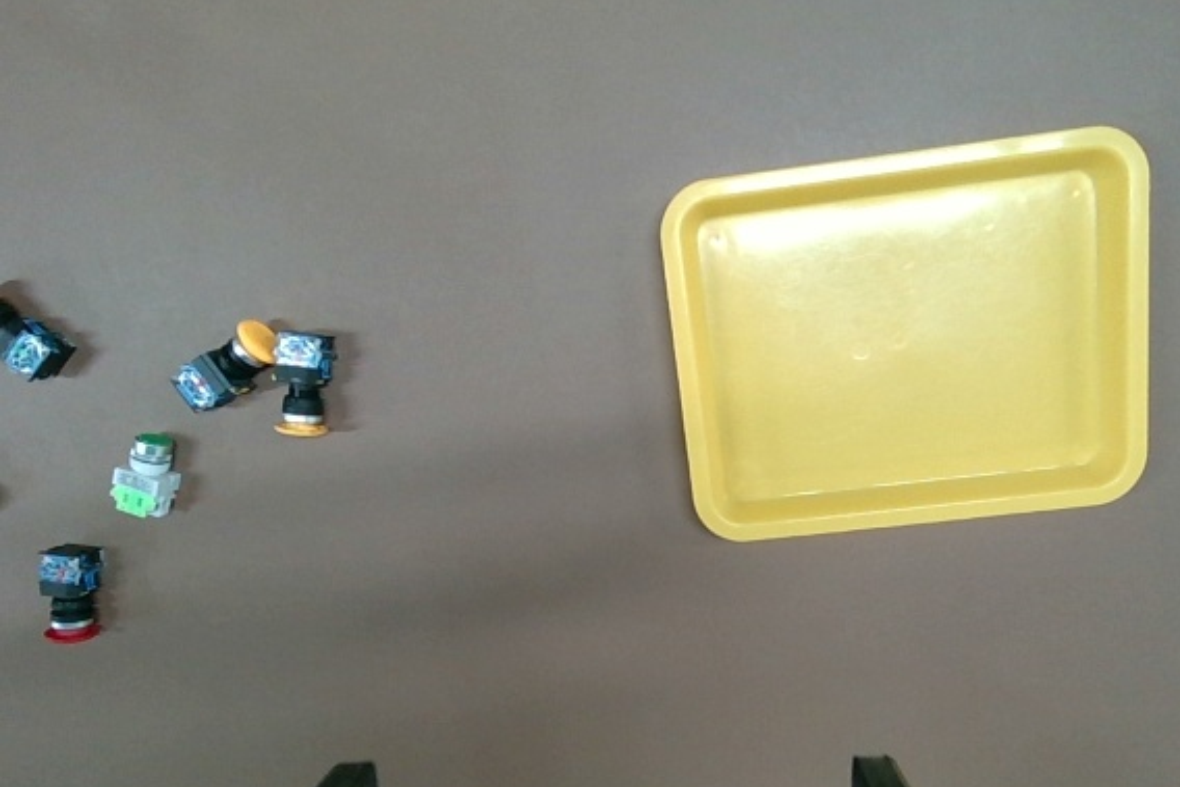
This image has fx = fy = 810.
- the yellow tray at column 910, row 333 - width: 333 millimeters
